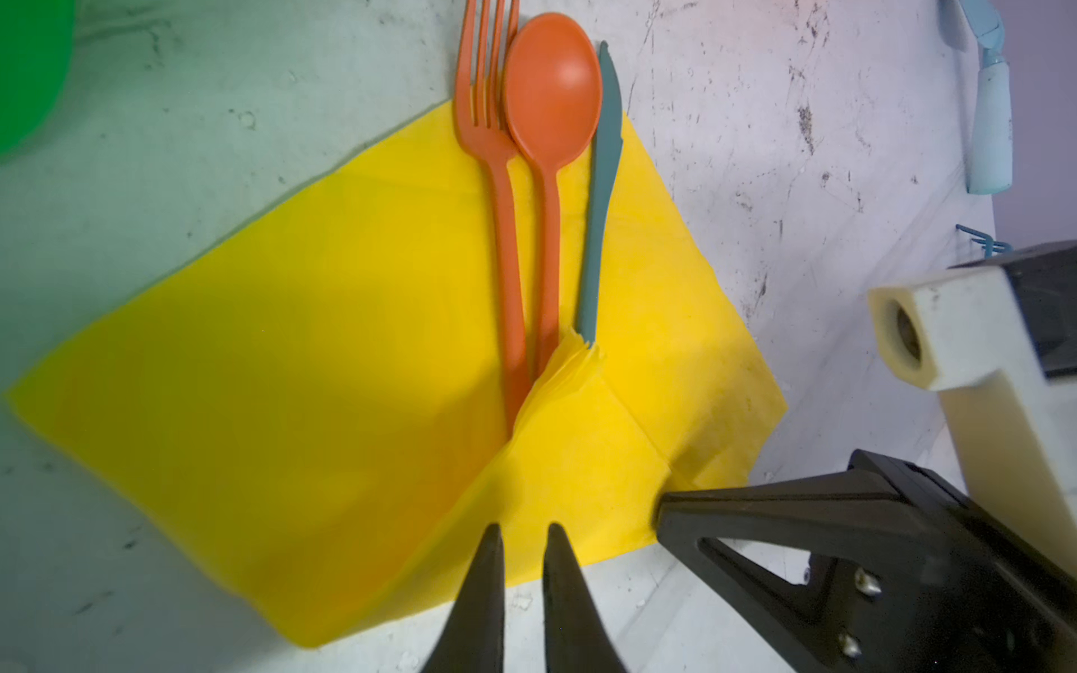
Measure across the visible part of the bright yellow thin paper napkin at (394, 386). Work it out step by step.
Physical span ≈ 13.1 cm
Edges: (282, 203), (515, 581)
Apparent span = √((515 - 282)² + (581 - 203)²) = 444 px
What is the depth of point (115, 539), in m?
0.088
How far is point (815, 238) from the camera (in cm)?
23.0
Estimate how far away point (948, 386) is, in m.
0.109
